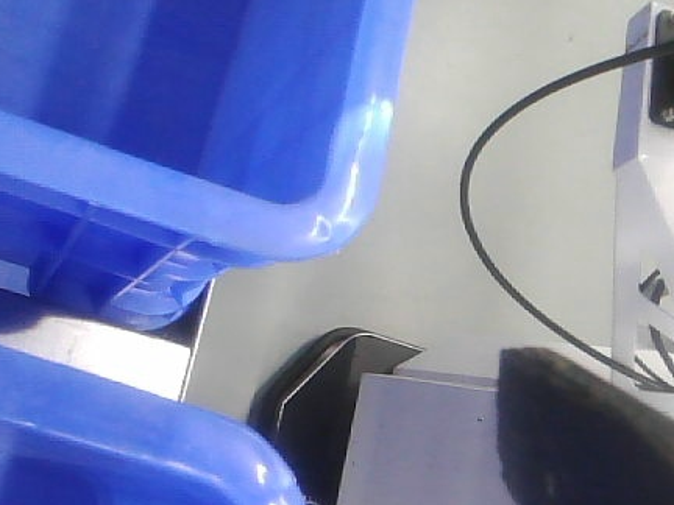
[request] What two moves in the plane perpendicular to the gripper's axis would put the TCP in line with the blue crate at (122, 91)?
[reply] 4.5 cm to the left, then 0.6 cm up
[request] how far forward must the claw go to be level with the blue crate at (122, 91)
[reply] Around 27.1 cm
